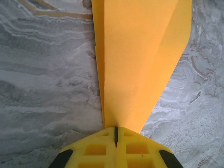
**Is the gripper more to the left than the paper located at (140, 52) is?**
Yes.

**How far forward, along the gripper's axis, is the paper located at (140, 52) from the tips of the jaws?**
That'd be 23 mm.

